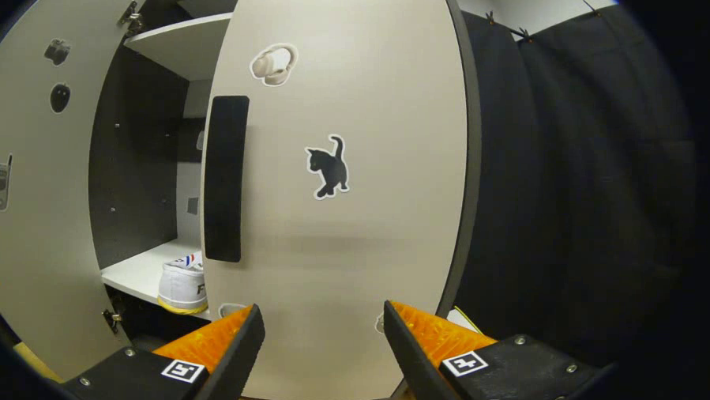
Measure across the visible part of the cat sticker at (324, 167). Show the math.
Real size ≈ 3.4 cm
Endpoints: (307, 170), (345, 164)
Size in the image = √((345 - 307)² + (170 - 164)²) = 38 px
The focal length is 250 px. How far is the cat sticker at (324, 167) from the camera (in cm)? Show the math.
Distance from the camera = focal length × real size / size in the image = 250 × 3.4 / 38 = 22.4 cm
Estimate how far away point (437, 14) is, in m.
0.205
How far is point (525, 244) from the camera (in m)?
0.716
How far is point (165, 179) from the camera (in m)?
0.493
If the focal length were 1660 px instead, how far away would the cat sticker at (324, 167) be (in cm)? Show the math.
Distance from the camera = focal length × real size / size in the image = 1660 × 3.4 / 38 = 148.5 cm
